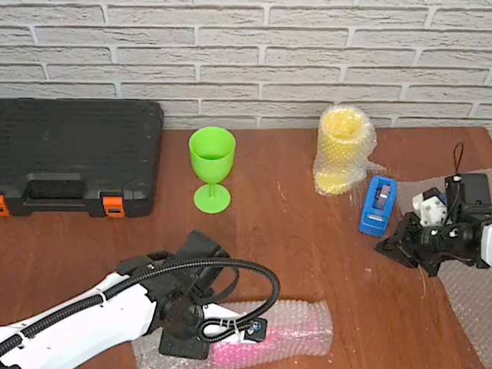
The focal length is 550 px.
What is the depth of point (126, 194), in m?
1.029
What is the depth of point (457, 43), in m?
1.096
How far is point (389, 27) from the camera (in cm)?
106.8
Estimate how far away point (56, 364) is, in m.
0.493
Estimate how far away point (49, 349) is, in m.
0.488
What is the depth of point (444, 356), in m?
0.911
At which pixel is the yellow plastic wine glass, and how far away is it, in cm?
(343, 130), 105.3 cm
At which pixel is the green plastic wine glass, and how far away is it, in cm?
(212, 149), 103.3 cm
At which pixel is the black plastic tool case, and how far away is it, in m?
(40, 155), 1.105 m
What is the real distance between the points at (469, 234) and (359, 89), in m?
0.521
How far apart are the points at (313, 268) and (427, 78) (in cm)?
48.8
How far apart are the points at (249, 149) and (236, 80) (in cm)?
15.4
